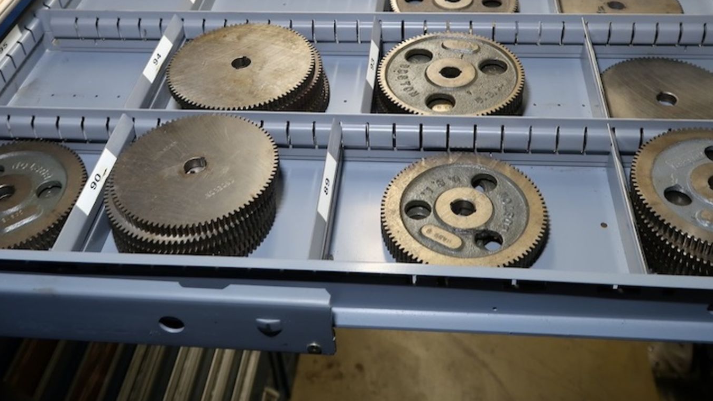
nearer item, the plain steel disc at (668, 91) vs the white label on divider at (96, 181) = white label on divider
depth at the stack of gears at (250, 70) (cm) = 86
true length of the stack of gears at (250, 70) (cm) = 14
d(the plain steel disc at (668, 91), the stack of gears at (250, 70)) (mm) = 382
